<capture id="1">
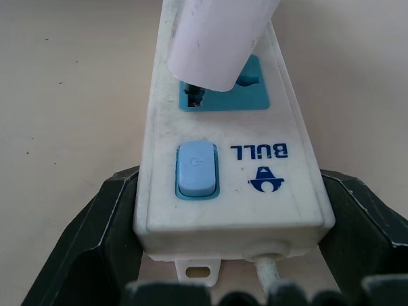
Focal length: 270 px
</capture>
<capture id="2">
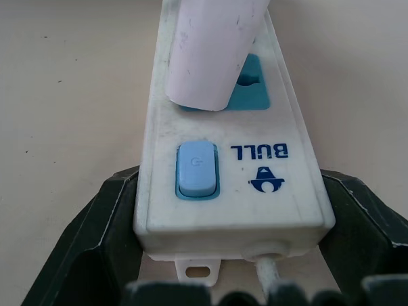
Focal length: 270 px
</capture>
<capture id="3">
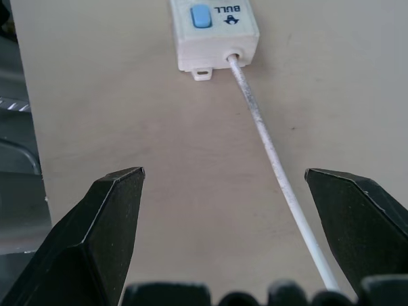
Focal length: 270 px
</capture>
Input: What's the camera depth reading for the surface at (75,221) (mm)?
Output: 63 millimeters
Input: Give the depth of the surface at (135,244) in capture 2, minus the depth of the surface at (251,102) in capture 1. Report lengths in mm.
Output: -21 millimeters
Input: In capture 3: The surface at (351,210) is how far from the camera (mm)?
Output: 75 millimeters
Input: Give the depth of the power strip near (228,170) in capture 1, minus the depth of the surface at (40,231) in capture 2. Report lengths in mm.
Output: -24 millimeters
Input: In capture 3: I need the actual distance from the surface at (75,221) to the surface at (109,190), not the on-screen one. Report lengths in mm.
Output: 12 millimeters
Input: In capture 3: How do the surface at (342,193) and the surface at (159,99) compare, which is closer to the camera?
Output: The surface at (342,193)
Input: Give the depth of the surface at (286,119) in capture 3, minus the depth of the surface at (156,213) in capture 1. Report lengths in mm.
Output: 141 millimeters
